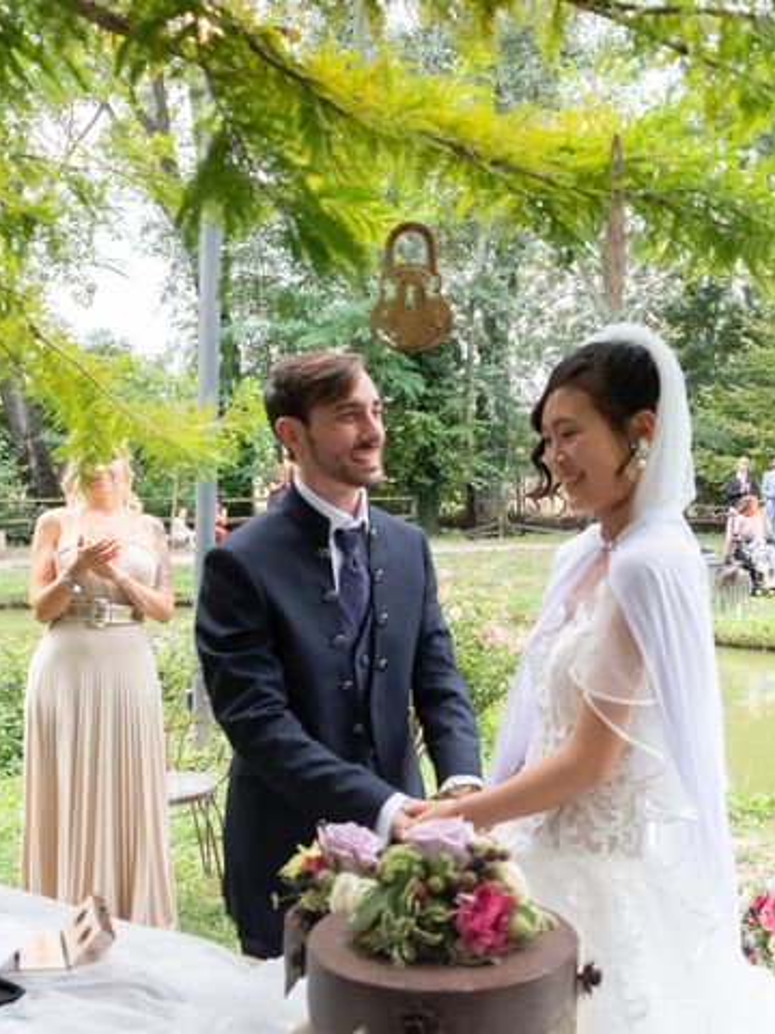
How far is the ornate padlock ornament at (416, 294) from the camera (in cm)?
269.3
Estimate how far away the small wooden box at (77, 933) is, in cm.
160.6
